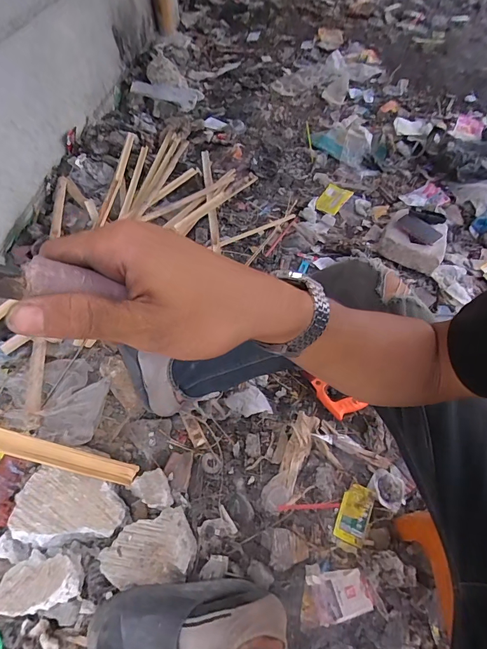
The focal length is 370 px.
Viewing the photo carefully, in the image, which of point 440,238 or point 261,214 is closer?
point 440,238

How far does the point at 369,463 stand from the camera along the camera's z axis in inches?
30.85

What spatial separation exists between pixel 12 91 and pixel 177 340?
1.325 m

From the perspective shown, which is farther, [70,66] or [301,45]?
[301,45]

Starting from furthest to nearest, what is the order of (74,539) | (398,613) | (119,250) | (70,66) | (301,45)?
(301,45) > (70,66) > (74,539) > (398,613) > (119,250)

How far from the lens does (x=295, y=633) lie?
2.051 feet

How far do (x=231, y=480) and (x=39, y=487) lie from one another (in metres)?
0.391

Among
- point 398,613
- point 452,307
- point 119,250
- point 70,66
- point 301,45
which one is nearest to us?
point 119,250

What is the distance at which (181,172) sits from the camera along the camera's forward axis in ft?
4.482

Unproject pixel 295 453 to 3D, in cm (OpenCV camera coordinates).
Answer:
(11.1, 27.4, 78.0)

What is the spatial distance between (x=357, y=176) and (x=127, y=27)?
1260 mm

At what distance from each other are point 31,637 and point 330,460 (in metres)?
0.635

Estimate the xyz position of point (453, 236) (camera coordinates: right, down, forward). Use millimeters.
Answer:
(695, -291, 1218)

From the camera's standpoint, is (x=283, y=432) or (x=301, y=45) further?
(x=301, y=45)

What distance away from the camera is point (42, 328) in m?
0.172

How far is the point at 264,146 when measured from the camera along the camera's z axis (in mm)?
1477

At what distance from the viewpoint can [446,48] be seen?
187.0 centimetres

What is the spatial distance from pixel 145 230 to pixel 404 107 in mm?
1901

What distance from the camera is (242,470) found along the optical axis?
778 millimetres

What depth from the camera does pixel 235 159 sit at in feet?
4.593

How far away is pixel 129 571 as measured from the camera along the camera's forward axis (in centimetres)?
63.8

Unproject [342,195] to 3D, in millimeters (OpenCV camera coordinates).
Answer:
(351, -459, 1308)

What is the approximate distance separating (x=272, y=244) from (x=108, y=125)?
0.903 meters
